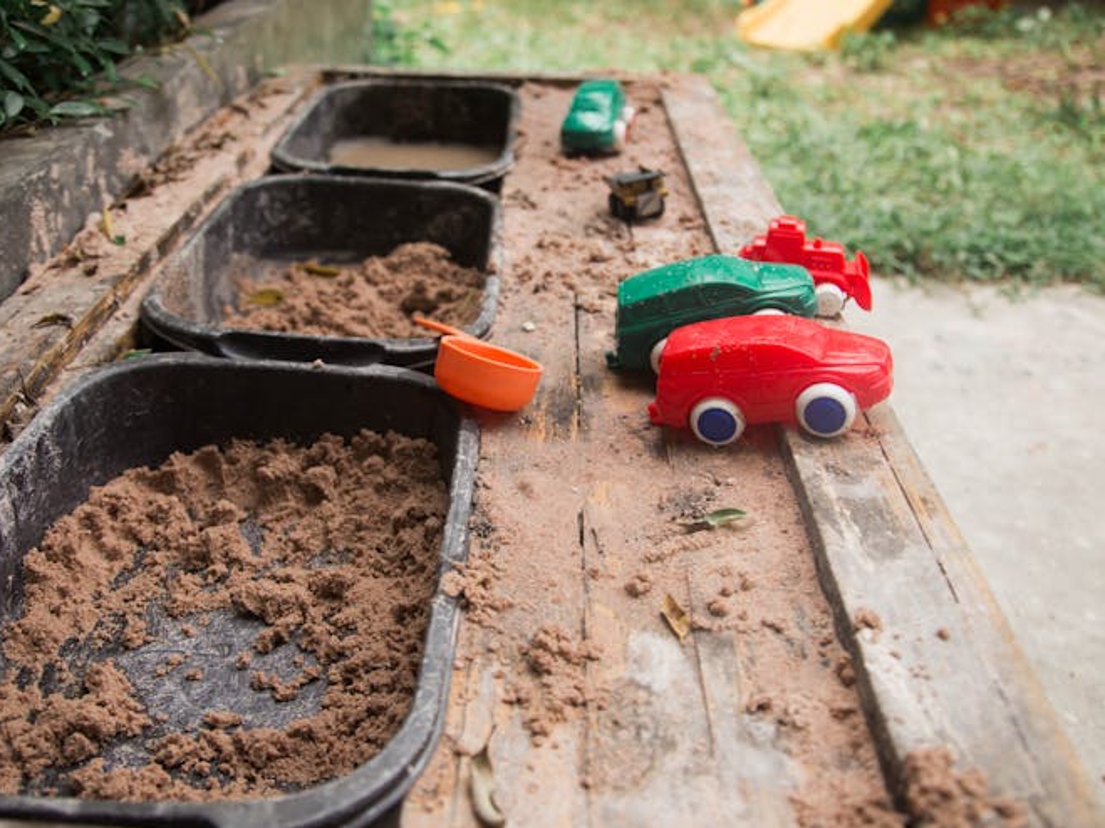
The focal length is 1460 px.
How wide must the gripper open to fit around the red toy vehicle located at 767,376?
7.4 centimetres
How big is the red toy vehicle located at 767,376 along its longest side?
16.6 centimetres
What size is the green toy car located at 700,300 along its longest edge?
15.4 centimetres
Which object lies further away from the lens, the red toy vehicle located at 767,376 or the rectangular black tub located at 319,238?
The rectangular black tub
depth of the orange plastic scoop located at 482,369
105.8 centimetres
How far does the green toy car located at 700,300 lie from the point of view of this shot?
110.8 centimetres
